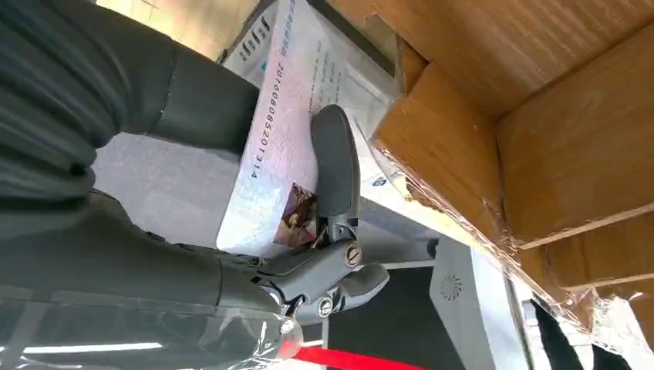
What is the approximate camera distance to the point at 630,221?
9.7 cm

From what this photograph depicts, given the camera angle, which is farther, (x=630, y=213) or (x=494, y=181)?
(x=494, y=181)

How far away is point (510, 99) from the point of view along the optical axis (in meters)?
0.12

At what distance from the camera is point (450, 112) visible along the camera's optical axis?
0.384ft

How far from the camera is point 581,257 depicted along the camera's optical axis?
0.10 meters

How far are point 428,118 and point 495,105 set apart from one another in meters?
0.04

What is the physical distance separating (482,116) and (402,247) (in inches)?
82.72

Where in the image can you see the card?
[284, 131]

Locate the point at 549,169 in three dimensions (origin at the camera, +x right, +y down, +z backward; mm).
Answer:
(68, -6, -102)

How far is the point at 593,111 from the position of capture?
0.10 m

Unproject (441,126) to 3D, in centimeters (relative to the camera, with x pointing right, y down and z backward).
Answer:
(3.8, -2.0, -11.0)

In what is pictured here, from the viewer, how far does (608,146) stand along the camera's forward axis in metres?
0.09

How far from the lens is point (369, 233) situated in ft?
6.68

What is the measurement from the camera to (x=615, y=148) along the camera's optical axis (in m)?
0.09

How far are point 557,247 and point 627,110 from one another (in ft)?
0.15

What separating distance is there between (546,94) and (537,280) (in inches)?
2.53

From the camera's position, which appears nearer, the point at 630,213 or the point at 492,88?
the point at 630,213

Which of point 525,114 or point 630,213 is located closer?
point 630,213
